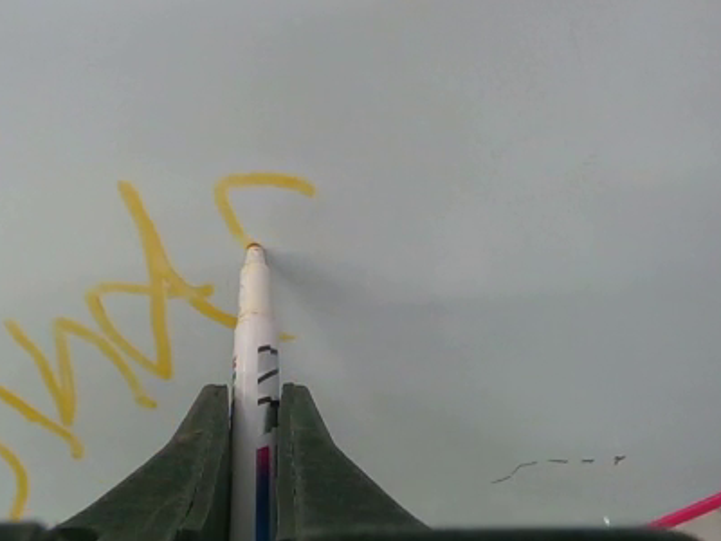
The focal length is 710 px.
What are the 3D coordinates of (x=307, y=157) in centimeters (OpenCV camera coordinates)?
(-1.3, -2.7, 17.1)

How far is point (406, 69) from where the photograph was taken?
16.5cm

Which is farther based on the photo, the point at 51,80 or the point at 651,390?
the point at 651,390

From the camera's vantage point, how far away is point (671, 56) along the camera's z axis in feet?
0.56

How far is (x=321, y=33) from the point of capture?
15.9 cm

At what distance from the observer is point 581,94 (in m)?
0.17

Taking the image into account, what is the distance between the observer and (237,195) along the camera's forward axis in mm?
173

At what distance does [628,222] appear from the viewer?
18.8cm

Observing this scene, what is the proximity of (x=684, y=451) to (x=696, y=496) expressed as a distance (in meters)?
0.02

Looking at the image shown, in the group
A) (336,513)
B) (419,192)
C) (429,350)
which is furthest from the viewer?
(429,350)

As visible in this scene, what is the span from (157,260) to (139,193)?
18 mm

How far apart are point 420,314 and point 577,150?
0.06 meters

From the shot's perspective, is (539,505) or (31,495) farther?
(539,505)

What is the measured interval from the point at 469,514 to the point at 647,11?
0.15 metres

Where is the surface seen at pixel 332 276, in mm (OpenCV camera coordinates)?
(-8, 2, 185)

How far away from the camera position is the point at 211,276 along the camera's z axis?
0.18 metres

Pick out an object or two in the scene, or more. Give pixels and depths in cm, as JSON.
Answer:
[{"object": "board", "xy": [521, 109], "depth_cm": 17.2}, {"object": "white marker", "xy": [255, 325], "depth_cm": 15.6}]

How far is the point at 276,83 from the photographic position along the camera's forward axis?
0.16m
